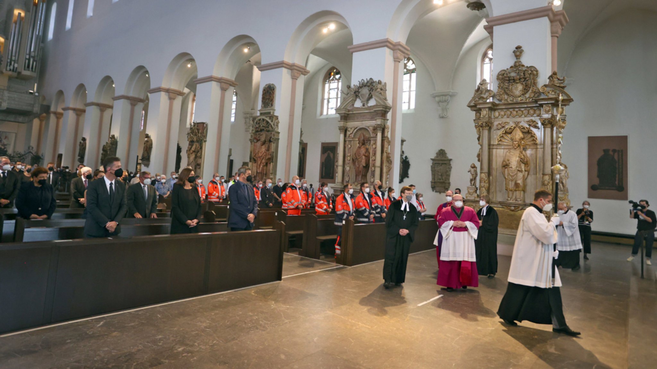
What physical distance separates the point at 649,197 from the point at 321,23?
42.9 ft

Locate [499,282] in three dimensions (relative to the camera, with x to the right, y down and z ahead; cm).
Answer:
(316, 180, 697)

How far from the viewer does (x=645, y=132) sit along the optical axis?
512 inches

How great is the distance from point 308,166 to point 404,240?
17.0 metres

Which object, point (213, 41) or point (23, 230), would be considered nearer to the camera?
point (23, 230)

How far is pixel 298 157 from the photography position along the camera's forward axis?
15.8 meters

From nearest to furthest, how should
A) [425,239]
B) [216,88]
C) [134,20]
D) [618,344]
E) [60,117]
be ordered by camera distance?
[618,344]
[425,239]
[216,88]
[134,20]
[60,117]

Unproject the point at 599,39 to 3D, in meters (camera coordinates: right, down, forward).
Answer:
(10.06, -5.38, 14.03)

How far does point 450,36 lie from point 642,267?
12137 mm

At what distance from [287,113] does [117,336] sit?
12.2 metres

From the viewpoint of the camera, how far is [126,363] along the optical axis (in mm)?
3080

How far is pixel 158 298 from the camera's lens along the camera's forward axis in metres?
4.62

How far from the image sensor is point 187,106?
2988 centimetres

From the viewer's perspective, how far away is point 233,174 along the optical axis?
2553cm

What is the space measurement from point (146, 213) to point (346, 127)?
750 centimetres

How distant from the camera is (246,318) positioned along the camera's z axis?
430cm

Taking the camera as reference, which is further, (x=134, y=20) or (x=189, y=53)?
(x=134, y=20)

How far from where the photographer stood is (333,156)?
21.5m

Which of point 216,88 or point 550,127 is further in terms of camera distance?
point 216,88

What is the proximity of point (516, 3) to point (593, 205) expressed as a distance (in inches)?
326

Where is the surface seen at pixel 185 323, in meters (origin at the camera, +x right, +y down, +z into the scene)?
(-1.53, 1.49, 4.05)

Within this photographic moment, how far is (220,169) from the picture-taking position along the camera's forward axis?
1739 cm

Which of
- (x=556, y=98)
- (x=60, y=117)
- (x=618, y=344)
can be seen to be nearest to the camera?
(x=618, y=344)
